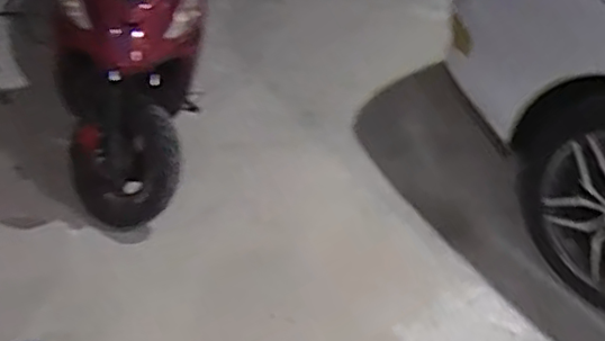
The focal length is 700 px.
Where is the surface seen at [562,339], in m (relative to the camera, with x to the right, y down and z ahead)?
(0.740, 0.483, 2.034)

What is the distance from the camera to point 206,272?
193.8 cm

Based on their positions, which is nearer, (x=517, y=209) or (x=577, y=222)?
(x=577, y=222)

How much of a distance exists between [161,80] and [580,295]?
4.410ft

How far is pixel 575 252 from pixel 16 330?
1531 mm

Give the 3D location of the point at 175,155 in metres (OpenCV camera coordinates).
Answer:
(-0.349, -0.040, 1.903)

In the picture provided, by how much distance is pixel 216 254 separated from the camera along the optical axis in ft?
6.51

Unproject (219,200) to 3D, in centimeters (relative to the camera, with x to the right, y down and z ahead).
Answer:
(-25.4, 9.3, 212.0)

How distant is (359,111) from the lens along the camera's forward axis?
2.62m

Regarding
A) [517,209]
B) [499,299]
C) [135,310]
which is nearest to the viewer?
[135,310]

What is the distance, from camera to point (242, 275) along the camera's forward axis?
1.95 metres

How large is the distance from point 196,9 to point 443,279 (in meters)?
1.02

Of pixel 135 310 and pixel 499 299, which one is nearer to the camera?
pixel 135 310

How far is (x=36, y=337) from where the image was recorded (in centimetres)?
169.6

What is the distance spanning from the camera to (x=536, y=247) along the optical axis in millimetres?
2176

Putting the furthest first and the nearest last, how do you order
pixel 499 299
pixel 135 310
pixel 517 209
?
pixel 517 209
pixel 499 299
pixel 135 310

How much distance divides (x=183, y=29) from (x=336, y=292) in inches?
32.06

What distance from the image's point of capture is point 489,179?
7.757 ft

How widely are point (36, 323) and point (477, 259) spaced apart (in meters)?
1.33

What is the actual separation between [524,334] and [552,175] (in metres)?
0.45

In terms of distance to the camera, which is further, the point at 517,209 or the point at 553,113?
the point at 517,209

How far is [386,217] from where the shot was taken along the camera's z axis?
86.01 inches

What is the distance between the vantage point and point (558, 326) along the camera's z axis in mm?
2018
